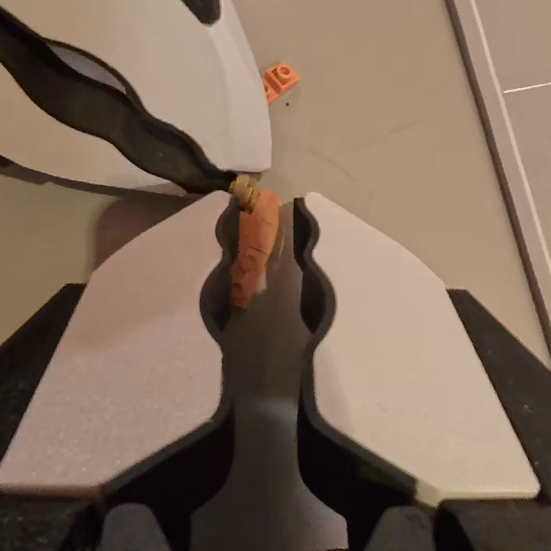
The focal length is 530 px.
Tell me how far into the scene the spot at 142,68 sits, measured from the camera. 102 millimetres
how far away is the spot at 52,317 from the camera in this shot 88 millimetres
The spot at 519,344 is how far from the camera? 86 millimetres
